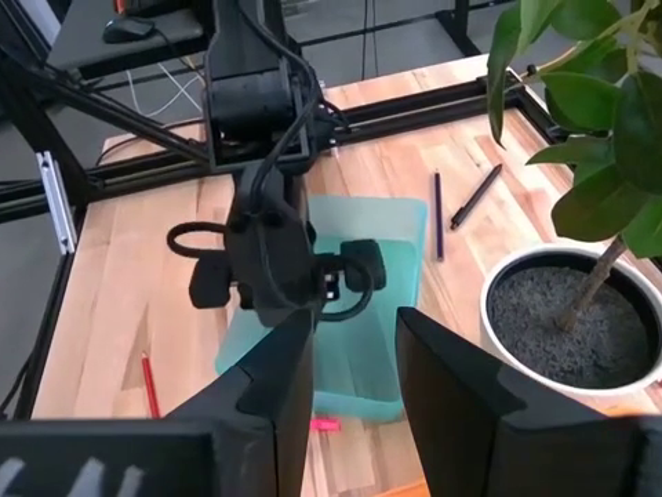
Would you say pixel 117,395 lies more than 70cm from where the camera is?
No.

Would you say pixel 636,351 lies more than 20cm from where the camera is?
Yes.

Would you say pixel 647,102 lies more than 18cm from where the camera is?
No.

Would you say pixel 44,384 lies more than 23cm from where the camera is?
Yes.

Would you say pixel 137,106 lies more than 620cm from where the camera is?
No.

Would you say pixel 450,239 lies more than 30cm from where the camera is?
Yes.

How far are pixel 137,106 and pixel 112,199 from each other? In cm, please.
219.8cm.

How far away from the viewer does pixel 112,199 sit? In cm, please.
73.0cm.

